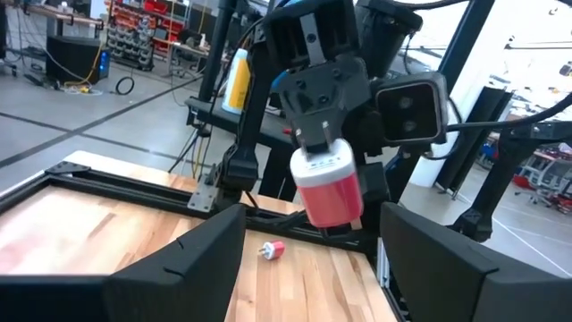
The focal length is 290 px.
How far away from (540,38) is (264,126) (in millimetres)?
4436

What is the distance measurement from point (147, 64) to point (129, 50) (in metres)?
0.36

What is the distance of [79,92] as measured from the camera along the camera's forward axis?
12.322 ft

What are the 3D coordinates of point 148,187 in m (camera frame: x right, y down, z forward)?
(-0.323, 0.054, 0.665)

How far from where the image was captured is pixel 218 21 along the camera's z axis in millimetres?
1020

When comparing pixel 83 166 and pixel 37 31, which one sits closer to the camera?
pixel 83 166

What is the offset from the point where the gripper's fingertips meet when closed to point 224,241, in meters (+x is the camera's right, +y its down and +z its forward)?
(-0.028, 0.003, -0.028)

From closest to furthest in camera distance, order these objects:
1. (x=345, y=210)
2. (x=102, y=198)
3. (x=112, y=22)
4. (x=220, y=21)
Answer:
(x=345, y=210) < (x=102, y=198) < (x=220, y=21) < (x=112, y=22)

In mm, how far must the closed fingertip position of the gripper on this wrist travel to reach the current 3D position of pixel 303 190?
27

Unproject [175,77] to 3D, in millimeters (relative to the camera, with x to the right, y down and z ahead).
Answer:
(-2221, -1699, 5666)

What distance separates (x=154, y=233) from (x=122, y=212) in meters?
0.09

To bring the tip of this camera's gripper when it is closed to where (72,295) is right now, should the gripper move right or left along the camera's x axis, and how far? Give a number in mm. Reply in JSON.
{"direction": "left", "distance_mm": 37}

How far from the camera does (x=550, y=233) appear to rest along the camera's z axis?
384.7 centimetres

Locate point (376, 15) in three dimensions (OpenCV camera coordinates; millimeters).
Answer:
(75, -126, 245)

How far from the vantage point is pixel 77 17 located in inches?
163.52

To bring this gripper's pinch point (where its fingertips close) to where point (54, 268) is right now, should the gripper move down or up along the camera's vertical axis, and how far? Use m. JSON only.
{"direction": "down", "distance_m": 0.136}

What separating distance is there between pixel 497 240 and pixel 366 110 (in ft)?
12.38

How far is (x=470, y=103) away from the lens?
3.74 m

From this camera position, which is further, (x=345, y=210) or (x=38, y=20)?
(x=38, y=20)

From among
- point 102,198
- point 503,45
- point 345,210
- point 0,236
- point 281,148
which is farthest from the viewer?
point 503,45

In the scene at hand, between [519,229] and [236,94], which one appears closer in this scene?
[236,94]

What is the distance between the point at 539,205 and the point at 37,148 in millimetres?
7084

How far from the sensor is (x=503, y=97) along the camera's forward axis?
348.3cm

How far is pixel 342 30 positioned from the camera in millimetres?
194

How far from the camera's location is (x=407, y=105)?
0.21 meters

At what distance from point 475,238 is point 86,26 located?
18.164 feet

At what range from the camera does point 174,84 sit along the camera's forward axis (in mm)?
5461
